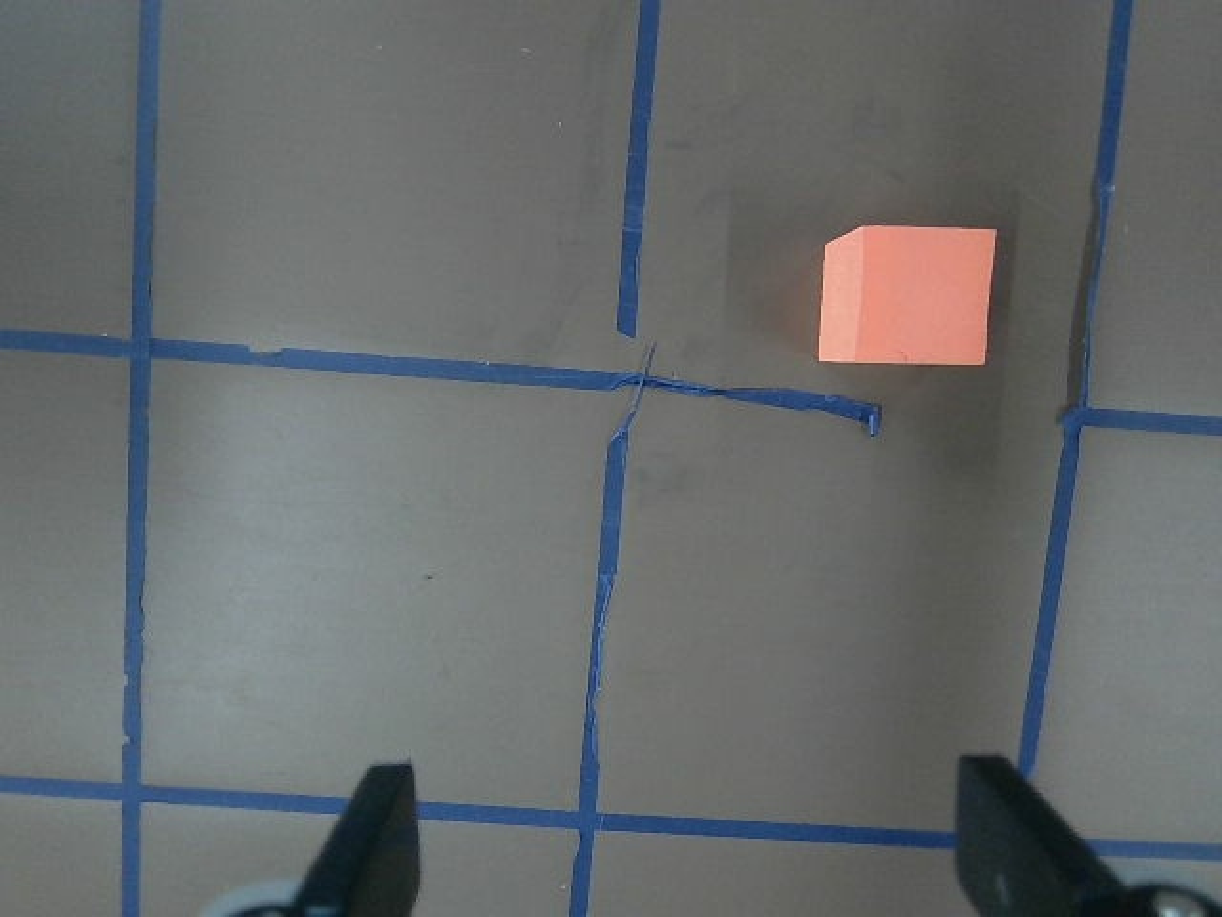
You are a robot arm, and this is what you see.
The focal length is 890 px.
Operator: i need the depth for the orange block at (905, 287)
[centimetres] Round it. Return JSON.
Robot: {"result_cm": 39}
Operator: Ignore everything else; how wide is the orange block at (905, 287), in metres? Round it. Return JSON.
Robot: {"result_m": 0.08}
